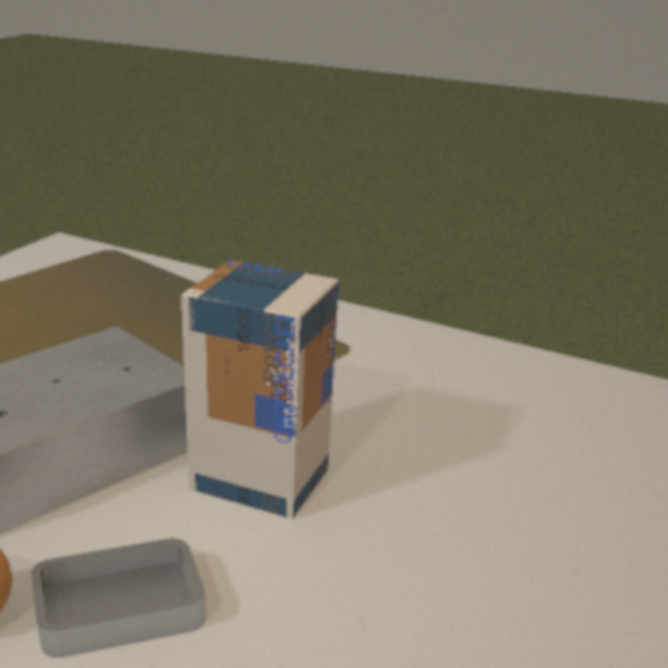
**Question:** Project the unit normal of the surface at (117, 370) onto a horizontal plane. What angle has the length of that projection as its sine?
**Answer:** 1°.

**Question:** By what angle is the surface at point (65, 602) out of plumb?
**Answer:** 90°.

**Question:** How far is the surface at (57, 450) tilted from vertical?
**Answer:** 0°.

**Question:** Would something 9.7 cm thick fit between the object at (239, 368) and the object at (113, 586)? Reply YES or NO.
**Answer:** NO.

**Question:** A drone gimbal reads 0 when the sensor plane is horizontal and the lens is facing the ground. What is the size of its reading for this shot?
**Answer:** 65°.

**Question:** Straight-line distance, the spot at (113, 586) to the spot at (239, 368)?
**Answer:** 11.2 cm.

